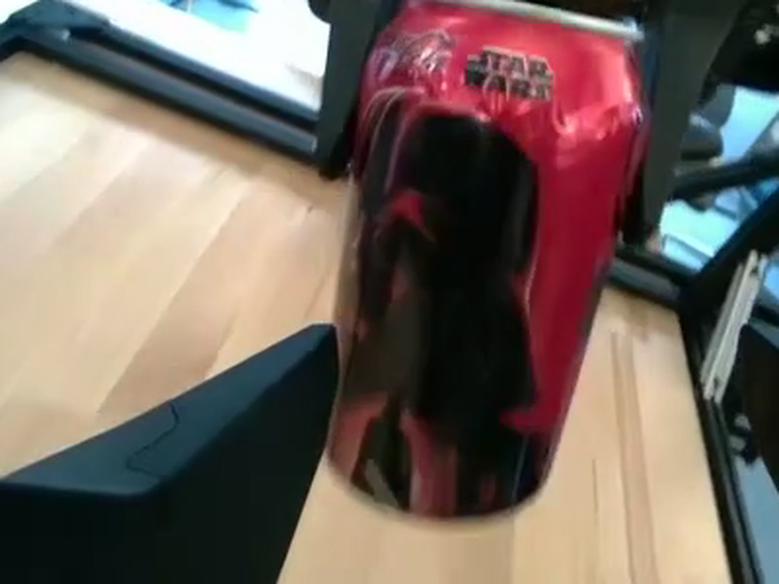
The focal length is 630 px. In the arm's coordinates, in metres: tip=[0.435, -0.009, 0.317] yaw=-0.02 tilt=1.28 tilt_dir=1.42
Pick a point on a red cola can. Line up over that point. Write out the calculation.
Red cola can: pixel (499, 139)
Where the gripper would land: (492, 402)
Gap right in the picture ≈ -0.018 m
Gap up in the picture ≈ 0.020 m
Picture right, in the arm's axes = (cos(yaw), sin(yaw)) = (cos(-0.02), sin(-0.02)) = (1.000, -0.020)
Picture up, in the arm's axes = (-sin(yaw), cos(yaw)) = (0.020, 1.000)
Move = gap right × picture right + gap up × picture up = -0.018 × (1.000, -0.020) + 0.020 × (0.020, 1.000) = (-0.018, 0.020) m
Target = tip + move = (0.435, -0.009) + (-0.018, 0.020) = (0.417, 0.011) m
Distance to move = √((-0.018)² + 0.020²) = 0.027 m
Lined up before the move (within 0.02 m)? 0.027 ≥ 0.02, so no
